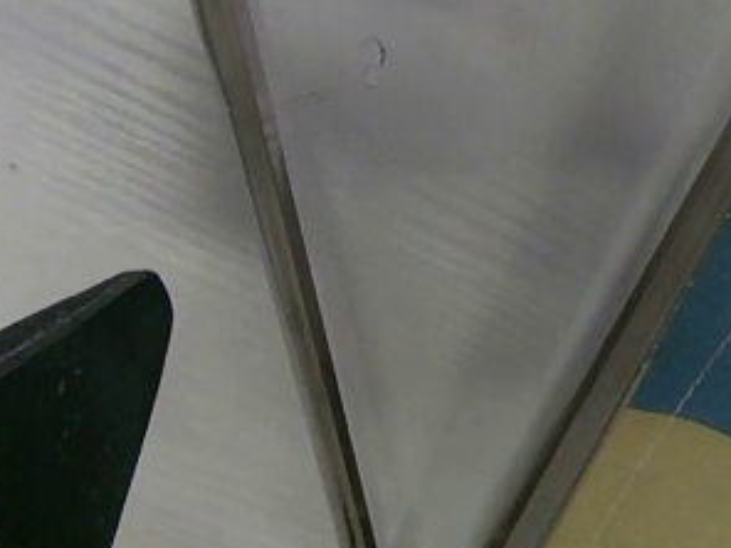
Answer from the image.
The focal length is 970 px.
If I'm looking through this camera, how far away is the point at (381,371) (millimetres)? Around 207 mm.
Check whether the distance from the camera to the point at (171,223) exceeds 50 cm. nope
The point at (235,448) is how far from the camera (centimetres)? Depth: 21.7 cm.
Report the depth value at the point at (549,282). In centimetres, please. The point at (549,282) sits about 19.6 cm away.
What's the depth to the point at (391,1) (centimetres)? The depth is 17.3 cm.
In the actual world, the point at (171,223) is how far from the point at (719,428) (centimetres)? Straight line: 12.4 cm.
